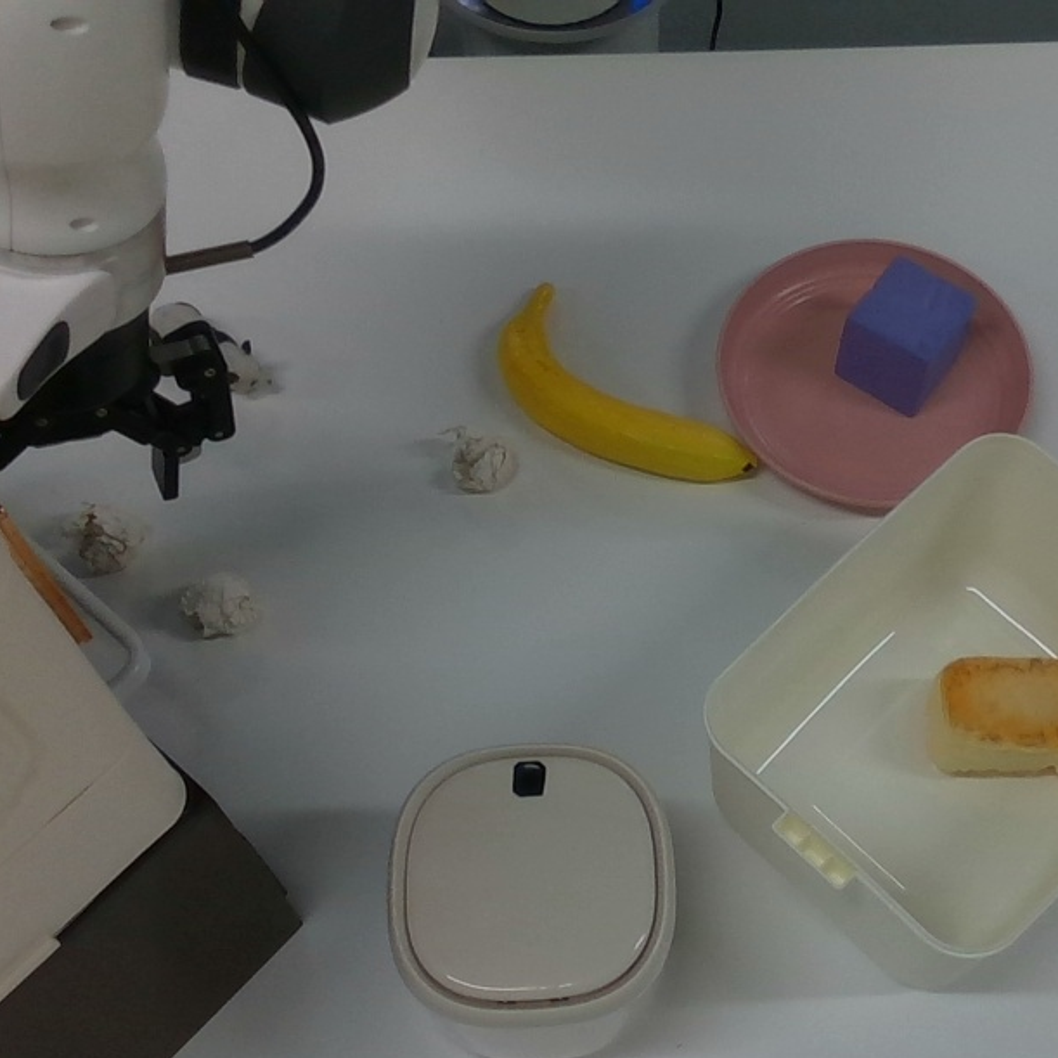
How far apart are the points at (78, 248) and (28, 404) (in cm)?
10.4
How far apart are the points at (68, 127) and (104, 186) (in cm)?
3.6
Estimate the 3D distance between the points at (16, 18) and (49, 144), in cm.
4.8
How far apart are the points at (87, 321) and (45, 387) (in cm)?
6.0
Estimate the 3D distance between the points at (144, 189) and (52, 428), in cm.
15.4
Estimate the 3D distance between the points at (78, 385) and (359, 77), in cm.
17.5
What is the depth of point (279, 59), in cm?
58.1
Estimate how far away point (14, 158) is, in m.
0.524
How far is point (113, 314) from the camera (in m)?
0.607
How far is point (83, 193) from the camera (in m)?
0.549
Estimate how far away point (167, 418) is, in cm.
74.6
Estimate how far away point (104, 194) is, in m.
0.557
